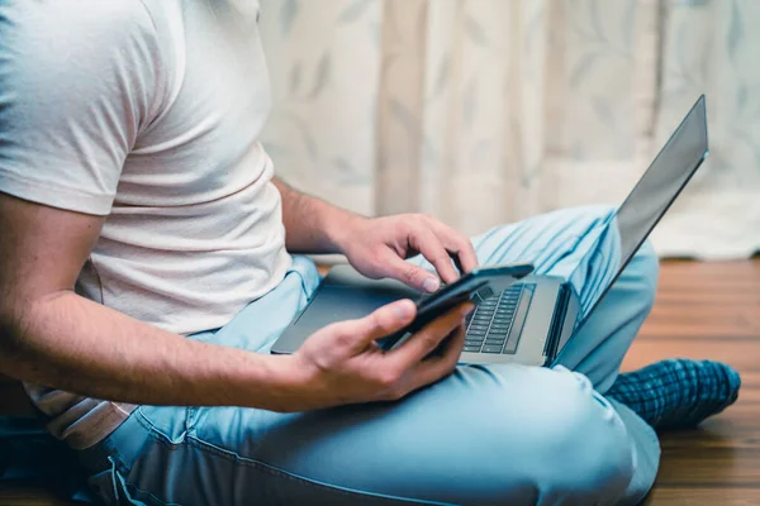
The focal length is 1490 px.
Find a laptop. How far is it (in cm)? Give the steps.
Location: (531, 296)
Edges: (272, 349), (706, 156)
Apparent size = sqrt((706 - 272)**2 + (349 - 156)**2) = 475 px
True size ~ 46.4 cm
Distance from the camera = focal length * true size / apparent size = 1490 * 46.4 / 475 = 145.5 cm
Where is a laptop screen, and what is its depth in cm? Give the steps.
Location: (650, 199)
Edges: (584, 320), (703, 95)
Apparent size = sqrt((703 - 584)**2 + (320 - 95)**2) = 255 px
True size ~ 24.7 cm
Distance from the camera = focal length * true size / apparent size = 1490 * 24.7 / 255 = 144.3 cm
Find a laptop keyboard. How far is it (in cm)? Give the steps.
Location: (498, 321)
Edges: (474, 352), (527, 283)
Apparent size = sqrt((527 - 474)**2 + (352 - 283)**2) = 87 px
True size ~ 8.4 cm
Distance from the camera = focal length * true size / apparent size = 1490 * 8.4 / 87 = 143.9 cm
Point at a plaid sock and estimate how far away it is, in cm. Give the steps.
Location: (678, 391)
Edges: (608, 396), (740, 385)
Apparent size = sqrt((740 - 608)**2 + (396 - 385)**2) = 132 px
True size ~ 14.3 cm
Distance from the camera = focal length * true size / apparent size = 1490 * 14.3 / 132 = 161.4 cm
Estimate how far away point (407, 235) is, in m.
1.483
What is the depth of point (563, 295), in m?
1.520
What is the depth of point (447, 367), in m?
1.292
